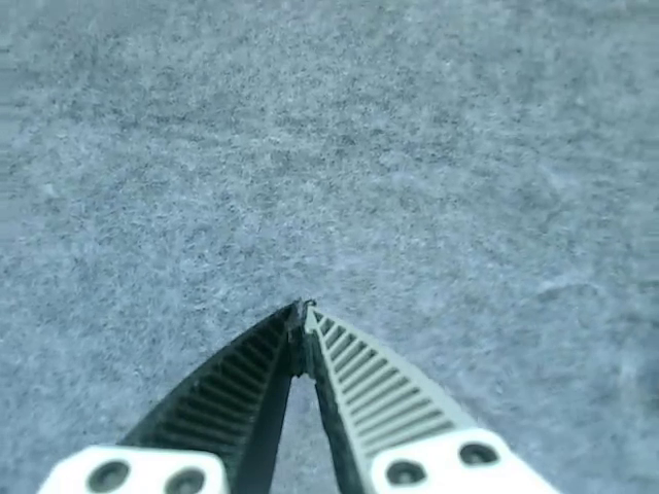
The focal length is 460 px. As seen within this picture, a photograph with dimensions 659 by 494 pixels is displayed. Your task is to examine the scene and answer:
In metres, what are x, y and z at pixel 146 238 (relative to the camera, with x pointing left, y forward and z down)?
(0.067, 0.172, -0.003)

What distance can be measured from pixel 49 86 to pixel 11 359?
106mm

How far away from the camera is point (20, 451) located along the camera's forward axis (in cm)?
16.9

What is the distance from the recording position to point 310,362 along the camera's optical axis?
0.393 feet

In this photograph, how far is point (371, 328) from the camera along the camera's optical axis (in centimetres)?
15.7

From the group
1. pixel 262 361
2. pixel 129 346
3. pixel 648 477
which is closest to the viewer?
pixel 262 361

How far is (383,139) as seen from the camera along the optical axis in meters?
0.16

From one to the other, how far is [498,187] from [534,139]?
0.066 ft

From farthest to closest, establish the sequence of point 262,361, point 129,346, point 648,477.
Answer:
point 129,346
point 648,477
point 262,361

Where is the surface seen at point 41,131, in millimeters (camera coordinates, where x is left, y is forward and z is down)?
(112, 182, -45)

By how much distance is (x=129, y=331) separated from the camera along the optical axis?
169mm

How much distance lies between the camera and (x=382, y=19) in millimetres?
167

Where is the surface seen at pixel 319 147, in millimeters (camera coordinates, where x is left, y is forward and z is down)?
(3, 166, -36)

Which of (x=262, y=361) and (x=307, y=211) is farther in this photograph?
(x=307, y=211)

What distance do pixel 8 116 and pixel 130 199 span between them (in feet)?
0.21

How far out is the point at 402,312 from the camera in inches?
6.13

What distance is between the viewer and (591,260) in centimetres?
15.0

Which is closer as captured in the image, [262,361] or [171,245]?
[262,361]

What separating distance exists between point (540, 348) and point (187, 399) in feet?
0.36

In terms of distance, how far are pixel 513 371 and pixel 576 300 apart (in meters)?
0.03

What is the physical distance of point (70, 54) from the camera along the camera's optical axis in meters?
0.18

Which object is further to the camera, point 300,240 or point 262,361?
point 300,240

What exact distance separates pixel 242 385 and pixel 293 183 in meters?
0.09
